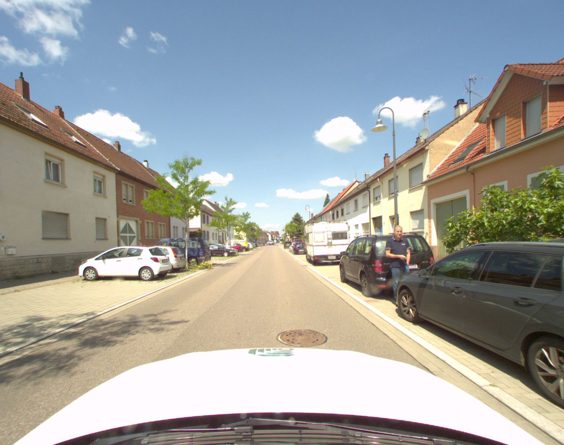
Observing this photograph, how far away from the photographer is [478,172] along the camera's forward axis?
1314cm

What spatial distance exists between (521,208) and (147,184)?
26.9 m

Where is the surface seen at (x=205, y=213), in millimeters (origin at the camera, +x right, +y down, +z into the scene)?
(-13852, -1554, 50083)

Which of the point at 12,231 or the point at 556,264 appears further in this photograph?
the point at 12,231

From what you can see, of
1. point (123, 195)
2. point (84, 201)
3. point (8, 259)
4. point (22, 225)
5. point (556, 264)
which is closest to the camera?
point (556, 264)

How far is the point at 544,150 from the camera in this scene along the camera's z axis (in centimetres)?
1004

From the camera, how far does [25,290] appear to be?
9436 millimetres

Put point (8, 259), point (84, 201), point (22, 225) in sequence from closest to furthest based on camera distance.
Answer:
point (8, 259) < point (22, 225) < point (84, 201)

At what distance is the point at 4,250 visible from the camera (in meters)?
11.7

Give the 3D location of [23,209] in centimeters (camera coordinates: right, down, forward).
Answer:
(-1242, -62, 1288)

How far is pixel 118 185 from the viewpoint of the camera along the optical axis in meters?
21.9

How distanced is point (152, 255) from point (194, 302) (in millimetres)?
5812

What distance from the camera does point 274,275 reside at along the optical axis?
42.3 feet

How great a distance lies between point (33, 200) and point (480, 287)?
17997mm

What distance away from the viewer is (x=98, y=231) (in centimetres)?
1883

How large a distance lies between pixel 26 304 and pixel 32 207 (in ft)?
29.6

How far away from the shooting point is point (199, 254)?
18675 mm

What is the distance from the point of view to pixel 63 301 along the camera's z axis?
7470mm

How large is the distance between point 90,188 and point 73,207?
2202mm

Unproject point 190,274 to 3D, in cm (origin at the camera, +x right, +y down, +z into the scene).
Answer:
(-474, 268, 1410)

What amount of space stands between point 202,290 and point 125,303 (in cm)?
236

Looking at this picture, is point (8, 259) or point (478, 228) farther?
point (8, 259)

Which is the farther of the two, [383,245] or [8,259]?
[8,259]
